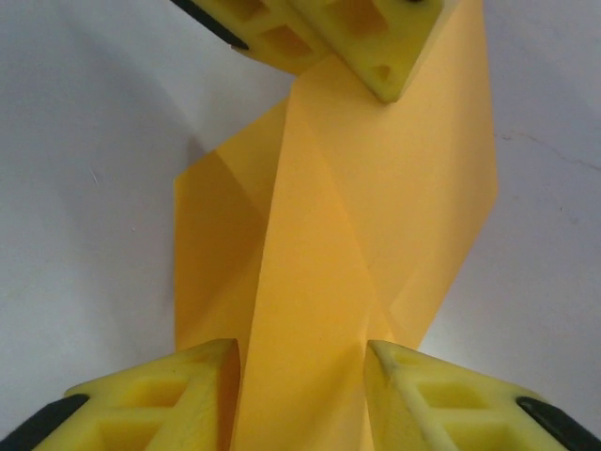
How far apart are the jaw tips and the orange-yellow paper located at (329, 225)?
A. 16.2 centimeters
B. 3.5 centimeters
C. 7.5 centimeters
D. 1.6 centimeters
B. 3.5 centimeters
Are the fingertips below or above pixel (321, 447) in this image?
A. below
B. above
B. above
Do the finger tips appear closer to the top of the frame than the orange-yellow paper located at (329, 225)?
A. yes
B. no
B. no
